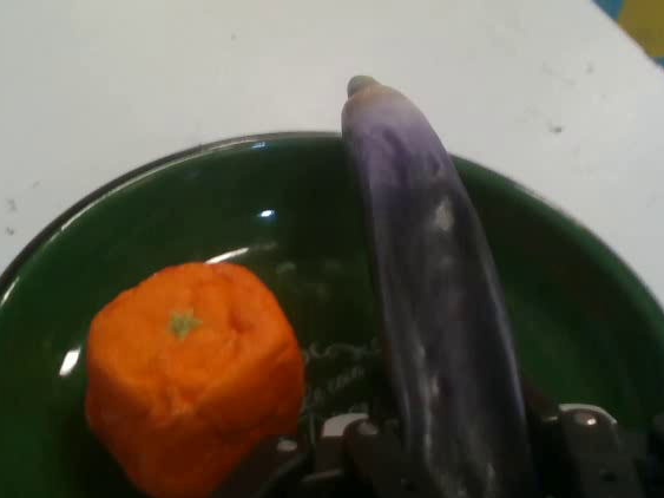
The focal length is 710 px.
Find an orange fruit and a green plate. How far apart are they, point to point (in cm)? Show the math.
Orange fruit: pixel (192, 378), depth ≈ 18.5 cm
Green plate: pixel (599, 272), depth ≈ 25.0 cm
Gap across the image ≈ 13.4 cm
Depth gap = 25.0 - 18.5 = 6.5 cm
Distance = √(gap across the image² + depth gap²) = √(13.4² + 6.5²) = 14.9 cm
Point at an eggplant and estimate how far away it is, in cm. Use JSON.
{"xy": [434, 332], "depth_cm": 16.3}
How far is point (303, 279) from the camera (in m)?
0.266
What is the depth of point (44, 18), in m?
0.359
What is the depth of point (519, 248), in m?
0.266
